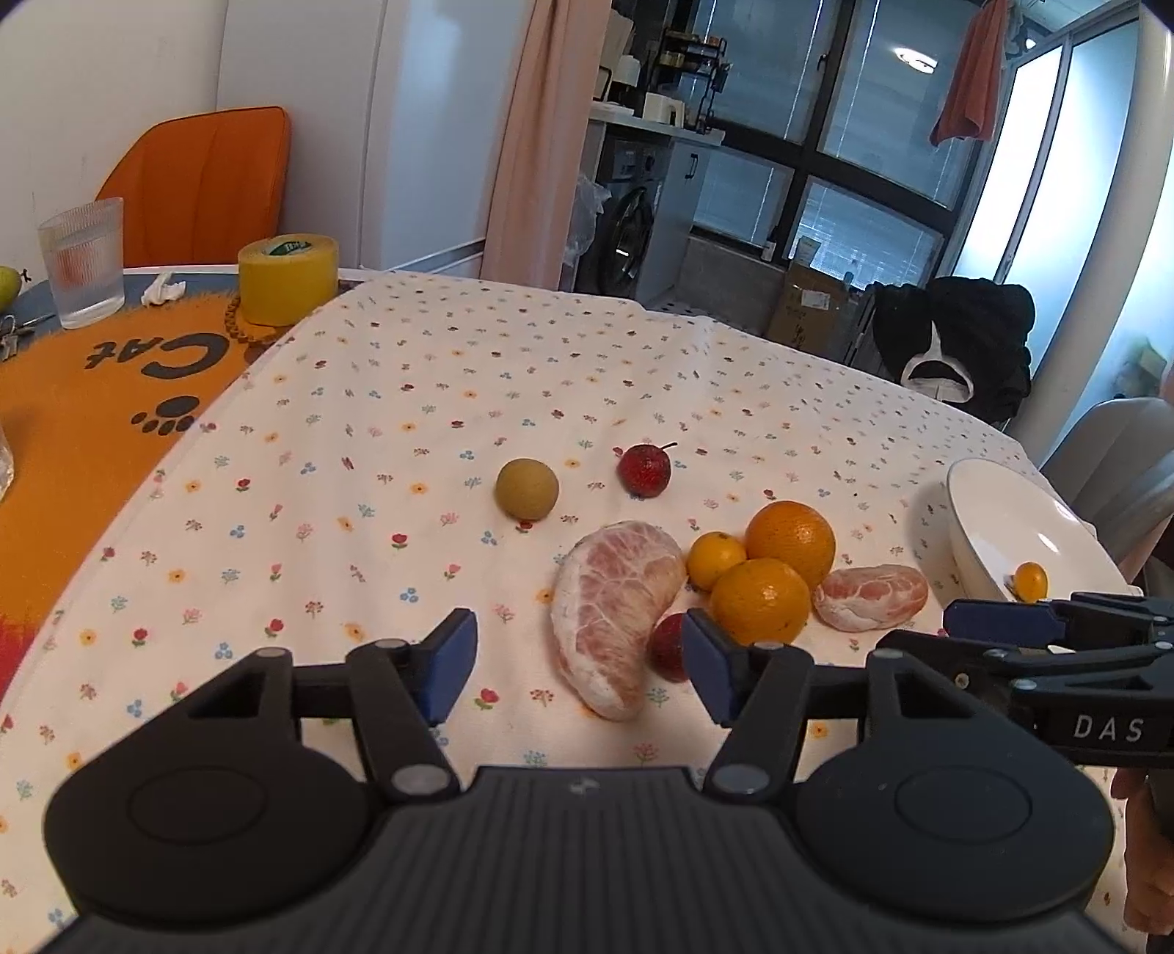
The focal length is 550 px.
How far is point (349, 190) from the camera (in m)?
0.744
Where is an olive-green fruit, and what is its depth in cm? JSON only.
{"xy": [527, 485], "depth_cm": 23.1}
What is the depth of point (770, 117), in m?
2.129
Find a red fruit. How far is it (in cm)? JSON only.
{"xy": [666, 660], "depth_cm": 18.6}
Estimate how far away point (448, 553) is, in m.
0.214
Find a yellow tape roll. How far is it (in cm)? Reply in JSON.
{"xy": [287, 273], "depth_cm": 32.3}
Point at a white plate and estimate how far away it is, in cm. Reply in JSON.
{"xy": [1004, 521], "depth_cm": 30.4}
